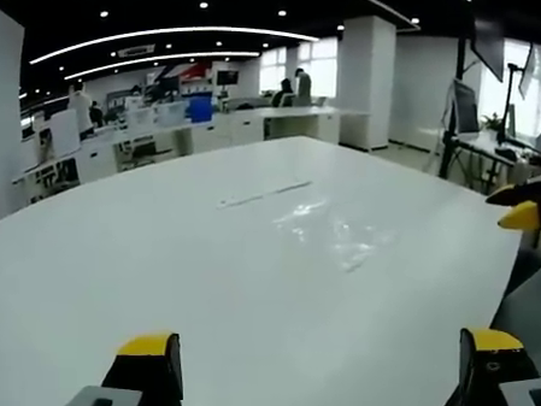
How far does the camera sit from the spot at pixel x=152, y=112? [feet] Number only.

6.9

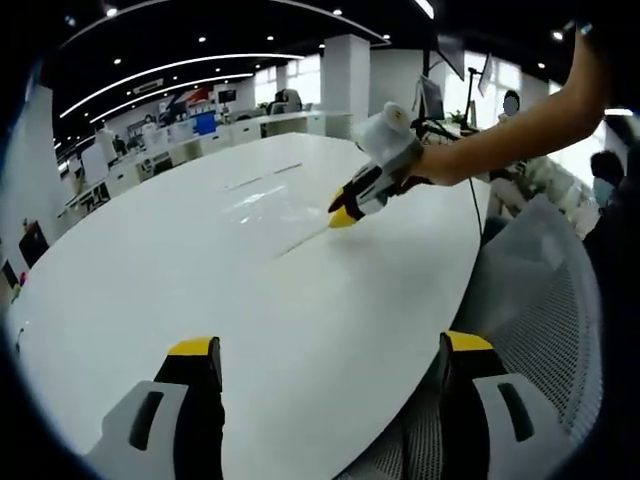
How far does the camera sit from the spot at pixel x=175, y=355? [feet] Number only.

0.2

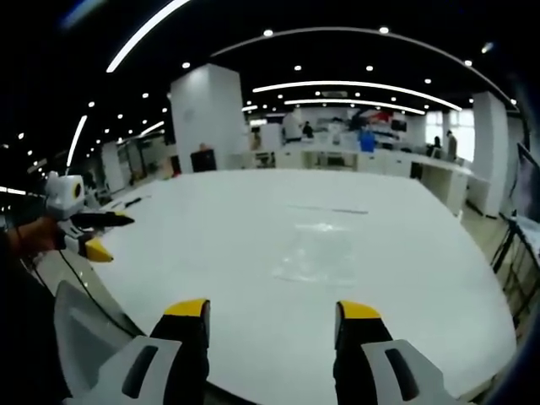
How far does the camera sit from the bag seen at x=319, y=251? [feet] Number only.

1.3

